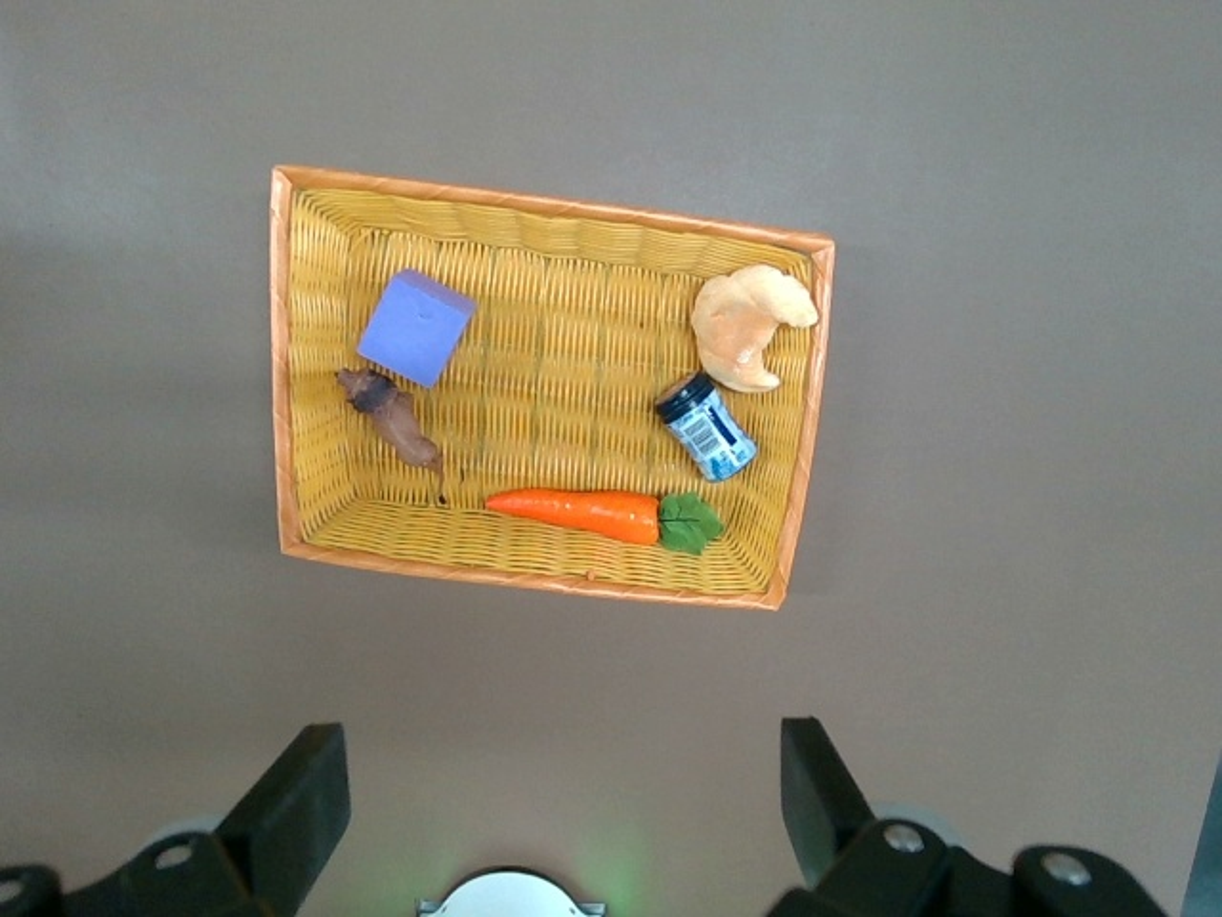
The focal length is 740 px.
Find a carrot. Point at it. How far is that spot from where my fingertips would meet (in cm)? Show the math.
Where the fingertips would meet: pixel (566, 730), depth ≈ 16.4 cm
Carrot: pixel (631, 516), depth ≈ 59.1 cm
Forward = object depth − fingertip depth = 59.1 − 16.4 = 42.7 cm
Right of the fingertips ≈ 2.3 cm
Down from the fingertips ≈ -1.6 cm
Straight-line distance = √(forward² + right² + down²) = √(42.7² + 2.3² + (-1.6)²) = 42.8 cm
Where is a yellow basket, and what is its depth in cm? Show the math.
Position in the image: (583, 287)
Edge pixels: (274, 361), (816, 427)
Span in pixels = √((816 − 274)² + (427 − 361)²) = 546 px
Physical span ≈ 39.6 cm
Depth = focal length × physical span / span in pixels = 740 × 39.6 / 546 = 53.7 cm
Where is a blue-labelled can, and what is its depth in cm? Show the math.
Position in the image: (694, 409)
Edge pixels: (676, 384), (736, 472)
Span in pixels = √((736 − 676)² + (472 − 384)²) = 107 px
Physical span ≈ 8.2 cm
Depth = focal length × physical span / span in pixels = 740 × 8.2 / 107 = 56.7 cm
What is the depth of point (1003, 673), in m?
0.66
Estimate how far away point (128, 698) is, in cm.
65.0
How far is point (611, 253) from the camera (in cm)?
55.7
